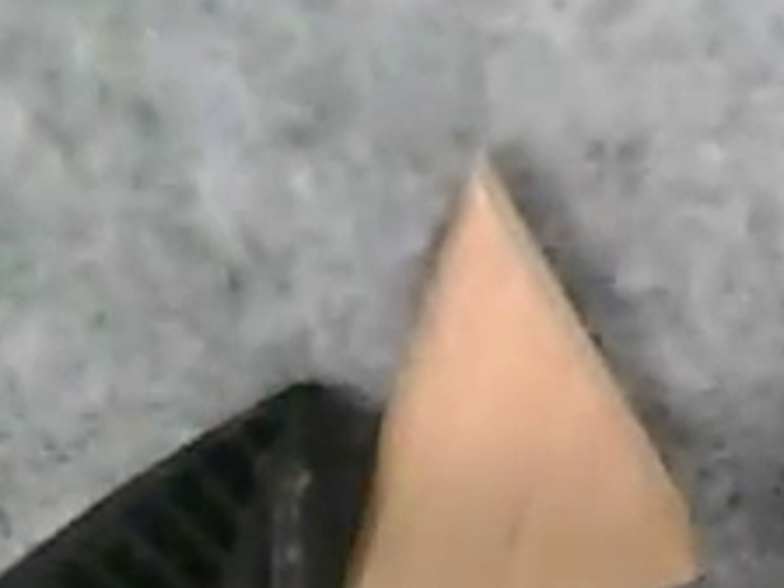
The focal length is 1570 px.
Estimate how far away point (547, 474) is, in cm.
11.1
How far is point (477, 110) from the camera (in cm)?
10.4
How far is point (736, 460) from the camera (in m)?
0.117
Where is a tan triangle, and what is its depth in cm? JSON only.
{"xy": [523, 519], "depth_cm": 11.2}
